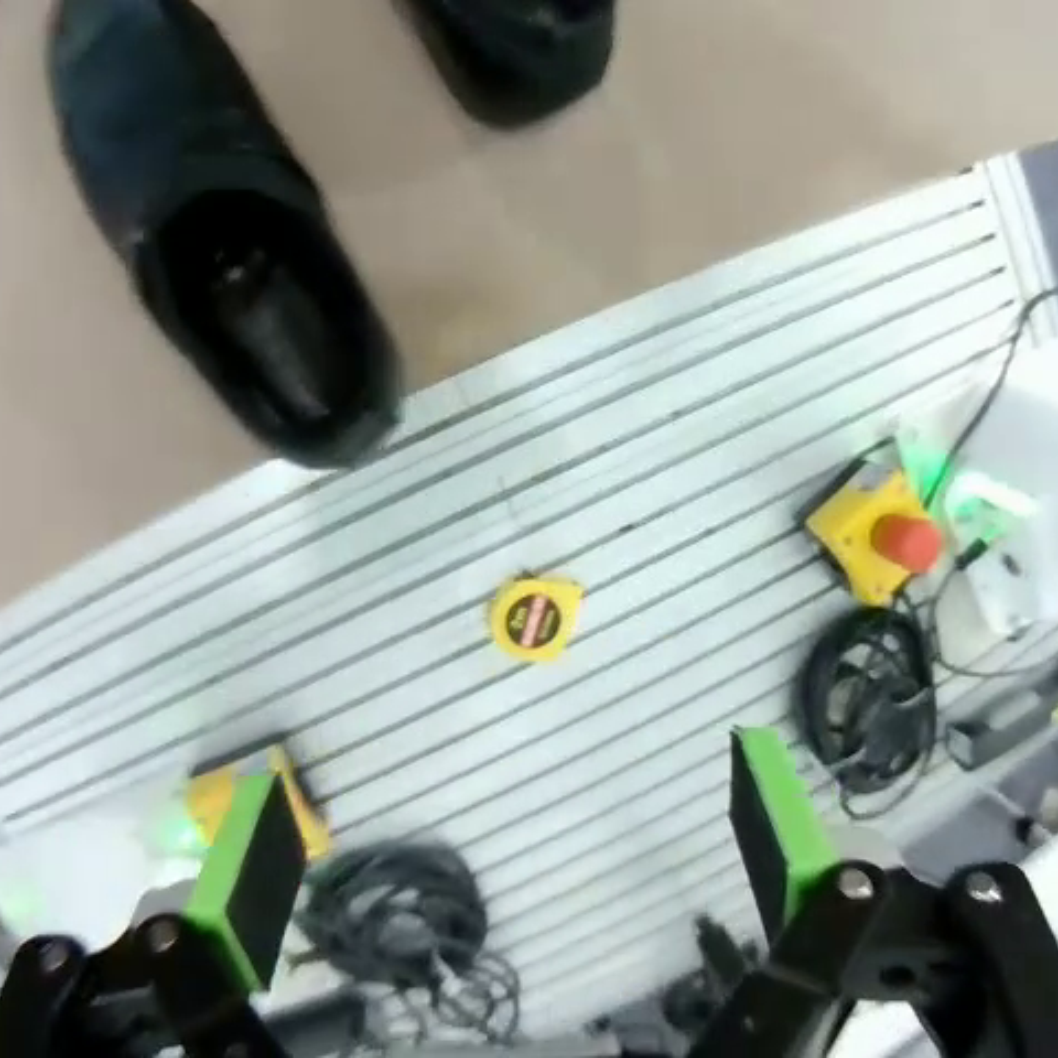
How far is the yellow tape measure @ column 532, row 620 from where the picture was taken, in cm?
Around 54.0 centimetres
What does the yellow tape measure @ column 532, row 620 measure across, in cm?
Around 6.2 centimetres
